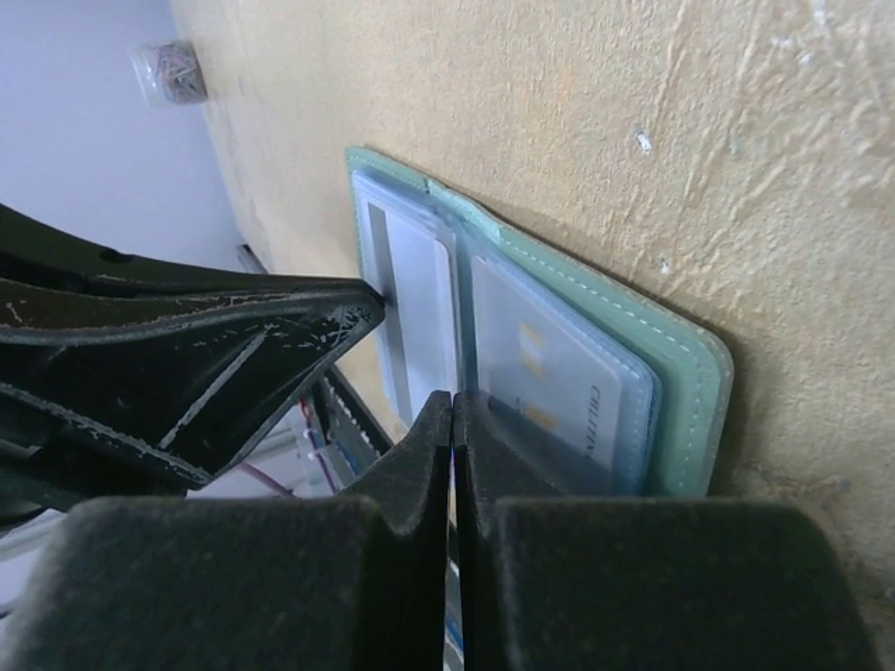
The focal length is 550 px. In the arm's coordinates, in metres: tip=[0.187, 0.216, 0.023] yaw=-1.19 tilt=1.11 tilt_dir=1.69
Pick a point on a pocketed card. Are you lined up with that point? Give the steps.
Pocketed card: pixel (546, 362)
Going straight down, the gripper lands at: (501, 383)
Offset right in the image ≈ 0.027 m
Offset up in the image ≈ 0.031 m
Image right, in the arm's axes = (cos(yaw), sin(yaw)) = (cos(-1.19), sin(-1.19)) = (0.372, -0.928)
Image up, in the arm's axes = (-sin(yaw), cos(yaw)) = (0.928, 0.372)
Move = offset right * image right + offset up * image up = 0.027 * (0.372, -0.928) + 0.031 * (0.928, 0.372) = (0.039, -0.014) m
Target = tip + move = (0.187, 0.216) + (0.039, -0.014) = (0.226, 0.202) m
Distance to move = sqrt(0.039^2 + (-0.014)^2) = 0.041 m
Lined up (within 0.02 m)? 0.041 >= 0.02, so no
